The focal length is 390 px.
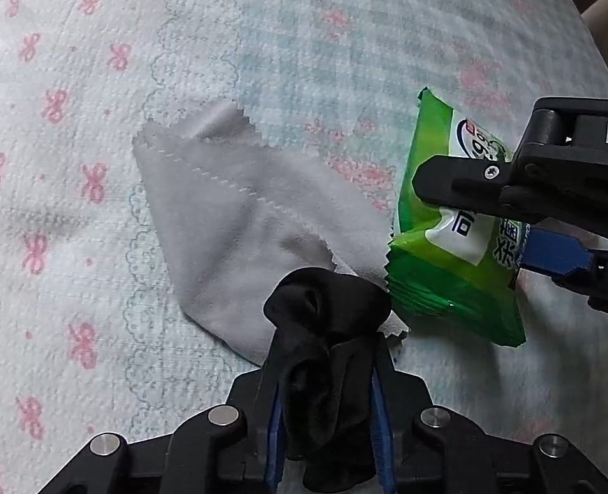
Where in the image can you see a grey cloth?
[241, 218]

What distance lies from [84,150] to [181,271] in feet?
0.206

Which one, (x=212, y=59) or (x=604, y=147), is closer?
(x=604, y=147)

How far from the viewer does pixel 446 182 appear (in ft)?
0.417

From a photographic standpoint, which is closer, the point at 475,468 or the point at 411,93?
the point at 475,468

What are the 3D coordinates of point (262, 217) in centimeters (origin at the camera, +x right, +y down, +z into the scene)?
(-1.5, -1.1, 14.5)

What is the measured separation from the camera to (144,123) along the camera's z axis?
14.2 cm

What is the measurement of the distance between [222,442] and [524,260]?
136 millimetres

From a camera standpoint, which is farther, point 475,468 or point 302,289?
point 302,289

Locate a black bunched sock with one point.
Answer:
(330, 415)

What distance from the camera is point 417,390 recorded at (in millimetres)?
89

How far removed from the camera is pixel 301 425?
0.098 metres

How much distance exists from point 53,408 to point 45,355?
19 millimetres

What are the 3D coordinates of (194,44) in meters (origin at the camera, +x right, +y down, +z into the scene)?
(-0.050, -0.090, 0.156)

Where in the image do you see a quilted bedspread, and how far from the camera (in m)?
[76,46], 0.139 m

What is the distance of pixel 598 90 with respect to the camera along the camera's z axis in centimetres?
25.3

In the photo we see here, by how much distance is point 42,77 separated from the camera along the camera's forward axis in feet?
0.434

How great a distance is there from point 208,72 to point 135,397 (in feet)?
0.433

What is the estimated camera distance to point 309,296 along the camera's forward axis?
0.367 feet

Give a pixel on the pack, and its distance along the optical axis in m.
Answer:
[432,268], 0.126 m

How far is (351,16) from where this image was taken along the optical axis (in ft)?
0.607
